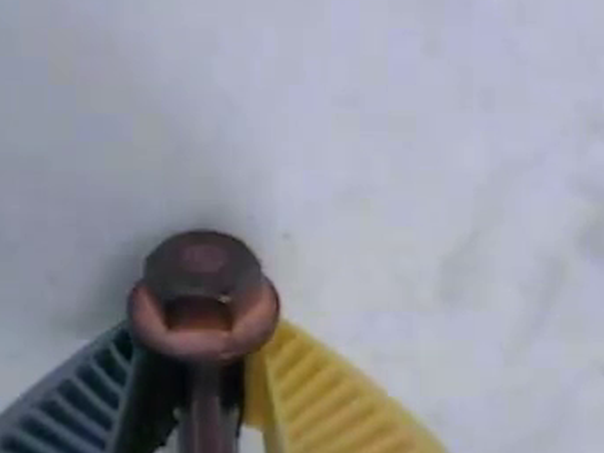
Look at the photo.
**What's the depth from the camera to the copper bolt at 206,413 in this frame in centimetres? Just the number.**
11.5

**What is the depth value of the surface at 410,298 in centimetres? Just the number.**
12.4

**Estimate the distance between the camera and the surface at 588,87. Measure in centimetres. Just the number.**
11.0

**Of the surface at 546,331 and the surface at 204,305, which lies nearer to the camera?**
surface at 204,305

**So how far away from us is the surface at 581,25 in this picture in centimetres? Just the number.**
10.6

